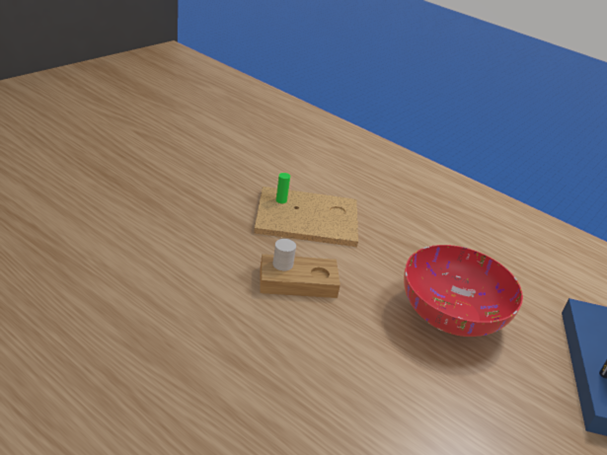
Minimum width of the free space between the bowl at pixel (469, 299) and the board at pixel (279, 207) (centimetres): 10.5
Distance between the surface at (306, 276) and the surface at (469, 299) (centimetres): 22.8
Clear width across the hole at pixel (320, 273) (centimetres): 2.5
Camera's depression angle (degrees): 35
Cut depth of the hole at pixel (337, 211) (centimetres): 0.3
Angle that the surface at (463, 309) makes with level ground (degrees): 0
